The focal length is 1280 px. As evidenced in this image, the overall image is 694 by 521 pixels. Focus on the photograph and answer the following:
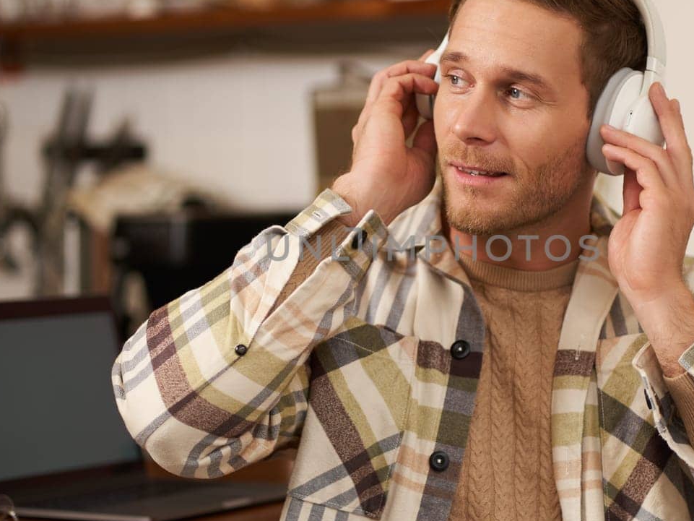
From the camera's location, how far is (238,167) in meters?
3.60

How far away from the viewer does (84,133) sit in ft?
12.6

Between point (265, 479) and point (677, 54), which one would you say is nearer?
point (265, 479)

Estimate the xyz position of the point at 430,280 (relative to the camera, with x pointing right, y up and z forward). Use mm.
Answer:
(91, -21, 1396)

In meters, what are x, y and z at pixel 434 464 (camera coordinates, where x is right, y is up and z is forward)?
(0.09, -0.21, 1.32)

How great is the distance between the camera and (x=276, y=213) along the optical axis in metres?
3.26

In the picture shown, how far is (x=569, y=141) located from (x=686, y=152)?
13 centimetres

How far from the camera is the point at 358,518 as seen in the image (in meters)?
1.32

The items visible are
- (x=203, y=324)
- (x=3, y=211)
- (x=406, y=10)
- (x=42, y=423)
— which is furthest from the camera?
(x=3, y=211)

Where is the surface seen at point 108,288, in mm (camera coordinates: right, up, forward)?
(-635, -75, 3480)

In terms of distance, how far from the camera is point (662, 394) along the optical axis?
1.28m

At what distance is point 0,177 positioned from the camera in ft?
13.2

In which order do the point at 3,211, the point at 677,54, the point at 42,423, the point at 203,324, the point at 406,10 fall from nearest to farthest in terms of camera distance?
the point at 203,324
the point at 42,423
the point at 677,54
the point at 406,10
the point at 3,211

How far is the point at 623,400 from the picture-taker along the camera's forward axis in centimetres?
134

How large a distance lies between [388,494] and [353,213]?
0.29m

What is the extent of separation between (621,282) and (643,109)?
194 mm

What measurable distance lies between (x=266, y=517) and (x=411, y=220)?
1.26 ft

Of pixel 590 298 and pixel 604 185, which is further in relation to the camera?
pixel 604 185

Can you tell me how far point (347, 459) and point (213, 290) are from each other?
0.22 m

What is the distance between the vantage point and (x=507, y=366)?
4.60 ft

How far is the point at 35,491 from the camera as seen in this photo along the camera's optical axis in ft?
5.06

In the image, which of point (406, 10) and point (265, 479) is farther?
point (406, 10)

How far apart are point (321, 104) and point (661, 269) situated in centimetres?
142
